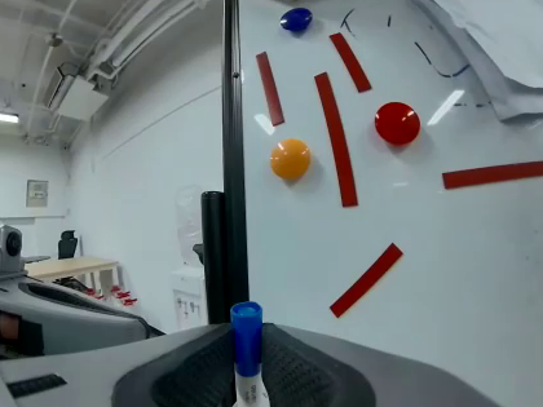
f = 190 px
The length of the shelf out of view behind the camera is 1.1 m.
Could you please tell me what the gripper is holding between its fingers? A marker with a blue cap is held between the gripper's fingers.
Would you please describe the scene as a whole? A gripper is in front of a whiteboard that has round magnets, red strips and a few dark pen marks on it. Beyond the board's dark edge is a white-walled room with a table, a dark chair and pipes or ducts near the ceiling.
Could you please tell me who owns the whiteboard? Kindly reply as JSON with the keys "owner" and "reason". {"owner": null, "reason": "The photo can't show who owns the whiteboard."}
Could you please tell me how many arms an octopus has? An octopus has eight arms.
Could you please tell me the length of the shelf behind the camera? The shelf behind the camera is 1.1 m long.
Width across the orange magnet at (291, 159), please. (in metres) Approximately 0.029 metres.
